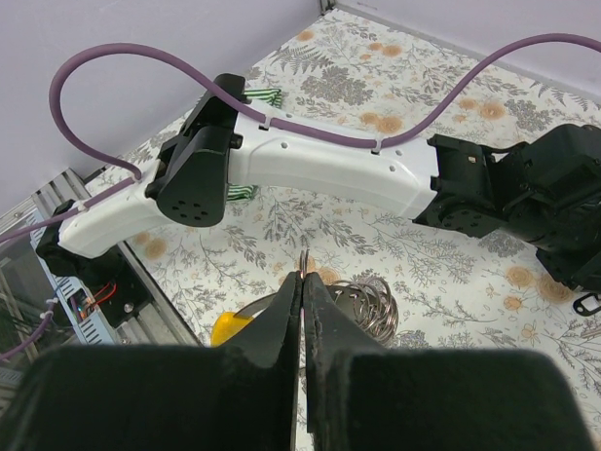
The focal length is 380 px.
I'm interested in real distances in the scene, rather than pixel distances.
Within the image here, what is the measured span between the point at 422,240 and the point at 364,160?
261mm

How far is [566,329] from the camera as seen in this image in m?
0.434

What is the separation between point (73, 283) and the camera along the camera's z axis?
24.46 inches

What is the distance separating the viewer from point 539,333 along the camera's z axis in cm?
43.8

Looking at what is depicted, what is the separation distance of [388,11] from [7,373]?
0.987 metres

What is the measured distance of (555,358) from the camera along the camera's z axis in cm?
42.0

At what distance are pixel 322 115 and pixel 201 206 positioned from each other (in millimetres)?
439

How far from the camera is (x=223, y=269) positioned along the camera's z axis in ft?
1.895

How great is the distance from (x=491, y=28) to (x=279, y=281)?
1.981ft

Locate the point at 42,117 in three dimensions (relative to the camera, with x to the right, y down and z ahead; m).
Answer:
(-0.476, -0.199, 0.706)

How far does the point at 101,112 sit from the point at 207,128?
1.928ft

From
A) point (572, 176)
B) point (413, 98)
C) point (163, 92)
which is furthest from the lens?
point (163, 92)

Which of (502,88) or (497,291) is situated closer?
(497,291)

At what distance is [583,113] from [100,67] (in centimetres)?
84.9

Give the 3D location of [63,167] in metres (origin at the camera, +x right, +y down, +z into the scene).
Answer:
(-0.483, -0.119, 0.779)

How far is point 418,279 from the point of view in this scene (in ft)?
1.660

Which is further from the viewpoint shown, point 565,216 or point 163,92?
point 163,92

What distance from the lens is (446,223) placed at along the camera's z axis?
354mm

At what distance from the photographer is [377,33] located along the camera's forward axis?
83.2cm

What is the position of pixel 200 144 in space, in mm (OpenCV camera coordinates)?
(-77, -62, 293)

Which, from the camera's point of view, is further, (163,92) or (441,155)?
(163,92)

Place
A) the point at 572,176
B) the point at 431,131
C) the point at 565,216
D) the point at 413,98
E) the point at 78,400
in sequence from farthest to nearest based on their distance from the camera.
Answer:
1. the point at 413,98
2. the point at 431,131
3. the point at 565,216
4. the point at 572,176
5. the point at 78,400

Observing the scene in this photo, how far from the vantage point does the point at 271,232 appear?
0.597m
